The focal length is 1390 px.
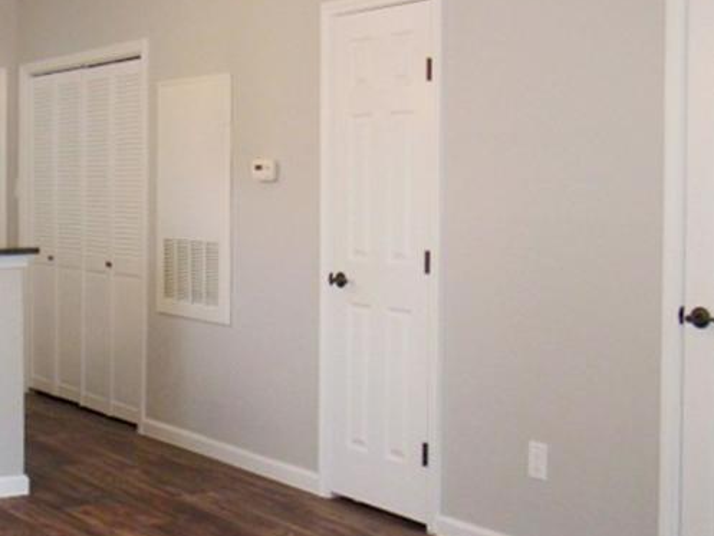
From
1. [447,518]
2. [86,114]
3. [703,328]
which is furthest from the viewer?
[86,114]

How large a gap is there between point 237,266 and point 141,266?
40.7 inches

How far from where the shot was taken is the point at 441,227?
506 cm

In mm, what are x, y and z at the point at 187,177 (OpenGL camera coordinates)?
(-818, 437, -6671)

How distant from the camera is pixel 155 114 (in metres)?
6.93

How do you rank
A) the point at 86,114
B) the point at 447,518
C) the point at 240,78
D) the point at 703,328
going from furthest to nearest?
the point at 86,114
the point at 240,78
the point at 447,518
the point at 703,328

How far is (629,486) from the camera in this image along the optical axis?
4400 mm

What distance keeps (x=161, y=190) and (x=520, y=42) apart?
8.81 ft

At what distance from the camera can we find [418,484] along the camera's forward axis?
17.2 ft

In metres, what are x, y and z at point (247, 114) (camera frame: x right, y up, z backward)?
(-0.49, 0.68, -6.16)

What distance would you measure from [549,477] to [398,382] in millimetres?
829

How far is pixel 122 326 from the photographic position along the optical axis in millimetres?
7358

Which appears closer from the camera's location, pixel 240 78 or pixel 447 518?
pixel 447 518

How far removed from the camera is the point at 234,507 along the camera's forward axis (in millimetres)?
5552

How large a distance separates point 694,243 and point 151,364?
11.7 feet

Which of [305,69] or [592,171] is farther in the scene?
[305,69]

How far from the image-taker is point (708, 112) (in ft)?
13.6

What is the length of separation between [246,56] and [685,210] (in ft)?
8.34

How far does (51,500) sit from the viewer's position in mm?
5588

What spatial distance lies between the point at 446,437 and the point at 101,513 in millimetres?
1414

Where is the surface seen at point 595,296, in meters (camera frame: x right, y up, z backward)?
(0.75, -0.09, -4.49)

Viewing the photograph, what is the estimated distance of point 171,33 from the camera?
6720 millimetres

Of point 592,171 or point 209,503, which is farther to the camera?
point 209,503
